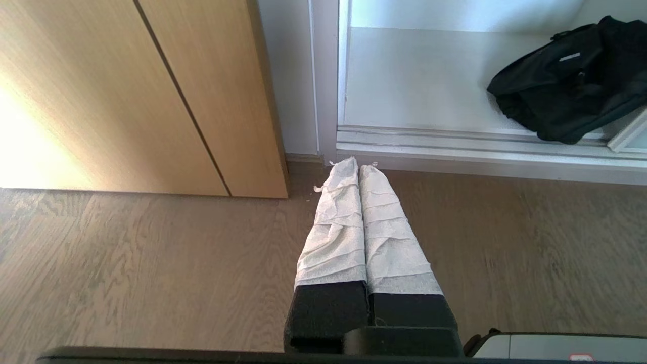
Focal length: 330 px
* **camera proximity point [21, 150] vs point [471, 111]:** point [21, 150]
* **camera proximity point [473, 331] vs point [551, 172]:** point [473, 331]
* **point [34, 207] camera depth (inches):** 36.0
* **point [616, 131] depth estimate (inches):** 34.8
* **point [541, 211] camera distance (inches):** 34.8
